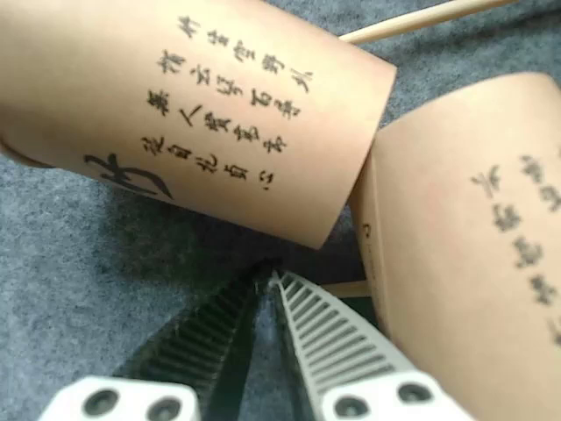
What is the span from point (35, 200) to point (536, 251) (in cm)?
16.2

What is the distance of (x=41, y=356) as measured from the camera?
14.6 centimetres

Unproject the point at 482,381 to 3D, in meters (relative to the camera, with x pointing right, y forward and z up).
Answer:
(0.034, 0.068, -0.029)

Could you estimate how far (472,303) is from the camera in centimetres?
7.0

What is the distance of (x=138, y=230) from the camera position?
14.6 centimetres

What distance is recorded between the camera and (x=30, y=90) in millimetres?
78

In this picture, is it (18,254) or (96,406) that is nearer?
(96,406)

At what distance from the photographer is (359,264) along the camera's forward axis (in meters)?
0.133

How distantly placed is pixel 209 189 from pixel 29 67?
0.041 m

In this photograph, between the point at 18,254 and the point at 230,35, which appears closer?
the point at 230,35

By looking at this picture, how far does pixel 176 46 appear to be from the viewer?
0.076 metres

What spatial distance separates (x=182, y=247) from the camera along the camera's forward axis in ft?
0.468

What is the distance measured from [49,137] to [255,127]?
0.146 ft

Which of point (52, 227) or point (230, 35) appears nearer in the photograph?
point (230, 35)

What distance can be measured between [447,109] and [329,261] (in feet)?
0.231

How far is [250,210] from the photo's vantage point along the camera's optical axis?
0.091 meters

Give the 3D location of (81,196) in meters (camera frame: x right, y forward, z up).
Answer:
(-0.075, 0.150, 0.005)

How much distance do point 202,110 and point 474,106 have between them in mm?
52

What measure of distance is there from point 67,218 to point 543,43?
0.178m

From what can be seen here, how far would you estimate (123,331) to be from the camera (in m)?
0.143

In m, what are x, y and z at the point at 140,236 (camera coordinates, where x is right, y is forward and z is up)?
(-0.051, 0.145, -0.010)
